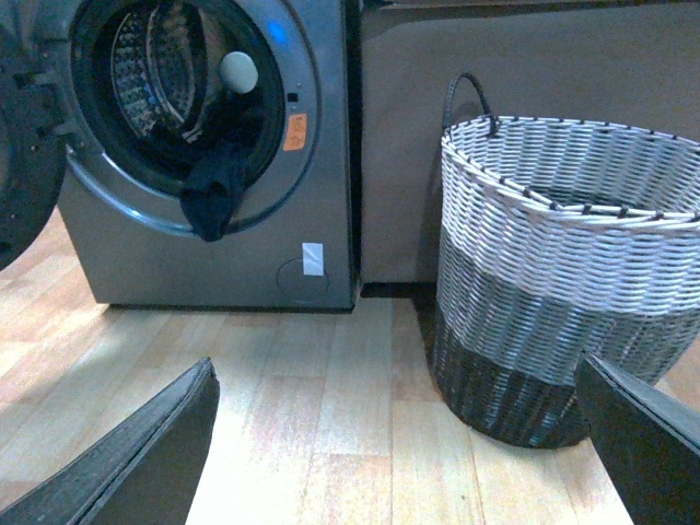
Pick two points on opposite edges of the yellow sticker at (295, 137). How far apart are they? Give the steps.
Actual size ~ 6.5 cm
Opposite edges: (293, 150), (301, 114)
Size in the image = sqrt((301 - 293)**2 + (150 - 114)**2) = 37 px
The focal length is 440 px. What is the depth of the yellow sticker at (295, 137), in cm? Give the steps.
Distance from the camera = focal length * actual size / size in the image = 440 * 6.5 / 37 = 77.3 cm
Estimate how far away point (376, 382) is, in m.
0.838
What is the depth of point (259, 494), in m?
0.636
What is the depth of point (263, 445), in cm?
71.8
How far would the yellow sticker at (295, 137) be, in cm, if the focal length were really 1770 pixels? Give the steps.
Distance from the camera = focal length * actual size / size in the image = 1770 * 6.5 / 37 = 310.9 cm
